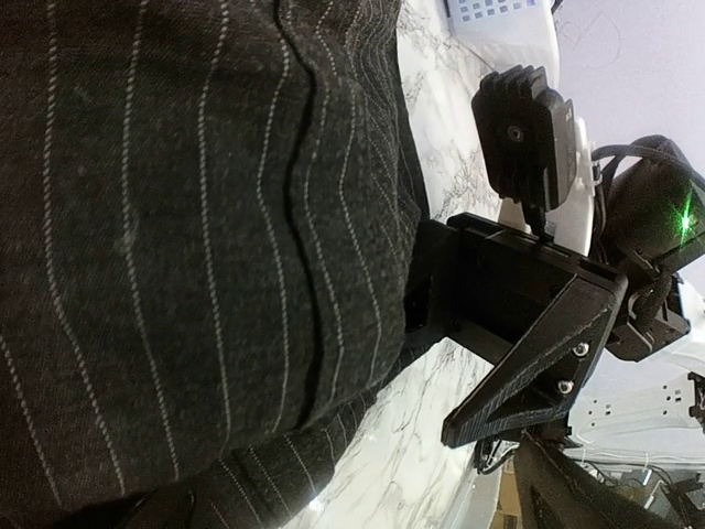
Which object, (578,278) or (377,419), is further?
(377,419)

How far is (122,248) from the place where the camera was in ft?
0.173

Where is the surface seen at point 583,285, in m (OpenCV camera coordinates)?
(0.088, 0.005, 0.128)

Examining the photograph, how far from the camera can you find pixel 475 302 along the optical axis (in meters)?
0.188

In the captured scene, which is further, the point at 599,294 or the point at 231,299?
the point at 599,294

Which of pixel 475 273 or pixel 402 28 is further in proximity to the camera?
pixel 402 28

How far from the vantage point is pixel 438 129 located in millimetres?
279

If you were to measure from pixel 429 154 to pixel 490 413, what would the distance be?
199 millimetres

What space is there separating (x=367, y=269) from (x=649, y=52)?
71.8 cm

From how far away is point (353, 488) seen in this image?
17.7 cm

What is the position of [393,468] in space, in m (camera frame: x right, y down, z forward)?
(0.023, 0.130, 0.222)

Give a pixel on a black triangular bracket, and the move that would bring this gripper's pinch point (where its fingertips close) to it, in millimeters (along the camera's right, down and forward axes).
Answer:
[530,368], offset (57, -21, 20)

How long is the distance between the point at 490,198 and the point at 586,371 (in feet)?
1.189

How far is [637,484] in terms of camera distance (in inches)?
24.28

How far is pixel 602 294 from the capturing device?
0.122 m

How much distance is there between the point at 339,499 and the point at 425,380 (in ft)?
0.389

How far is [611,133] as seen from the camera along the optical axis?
1.698 ft

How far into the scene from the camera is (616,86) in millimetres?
487
